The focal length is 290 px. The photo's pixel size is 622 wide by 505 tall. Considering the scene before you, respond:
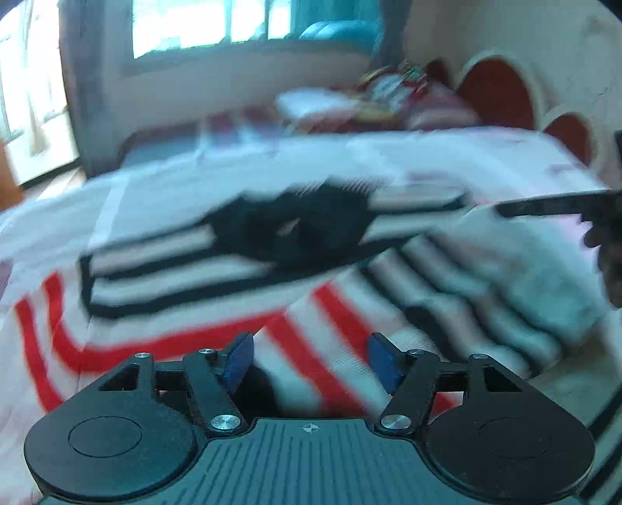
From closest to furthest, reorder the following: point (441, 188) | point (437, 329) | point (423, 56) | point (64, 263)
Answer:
point (437, 329) → point (64, 263) → point (441, 188) → point (423, 56)

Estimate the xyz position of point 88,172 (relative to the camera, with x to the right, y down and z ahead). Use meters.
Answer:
(-1.306, -0.548, 1.255)

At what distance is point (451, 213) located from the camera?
0.276 m

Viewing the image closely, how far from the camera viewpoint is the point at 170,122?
56.13 inches

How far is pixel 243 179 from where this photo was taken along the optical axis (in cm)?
31.4

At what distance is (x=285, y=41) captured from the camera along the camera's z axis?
137.7 centimetres

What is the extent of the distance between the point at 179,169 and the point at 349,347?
0.311m

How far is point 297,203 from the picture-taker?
268mm

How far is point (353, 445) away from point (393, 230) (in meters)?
0.216

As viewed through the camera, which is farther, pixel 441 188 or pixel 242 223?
pixel 441 188

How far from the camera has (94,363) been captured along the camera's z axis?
0.137 metres

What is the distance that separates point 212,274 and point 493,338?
0.204m

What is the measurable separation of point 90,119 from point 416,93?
1.758 m

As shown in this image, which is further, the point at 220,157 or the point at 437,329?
the point at 220,157

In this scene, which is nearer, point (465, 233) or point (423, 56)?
point (465, 233)

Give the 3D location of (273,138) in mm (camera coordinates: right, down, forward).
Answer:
(-169, -573, 1209)

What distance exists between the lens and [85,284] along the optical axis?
0.181 m

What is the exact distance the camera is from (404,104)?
1.244 meters

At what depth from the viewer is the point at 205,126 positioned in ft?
4.483

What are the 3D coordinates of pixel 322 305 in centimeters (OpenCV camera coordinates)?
(0.7, 2.6, 18.6)

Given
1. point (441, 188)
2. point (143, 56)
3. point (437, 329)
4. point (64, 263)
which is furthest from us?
point (143, 56)

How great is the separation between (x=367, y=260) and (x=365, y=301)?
1.59 inches

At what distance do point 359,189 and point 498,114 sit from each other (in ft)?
5.210
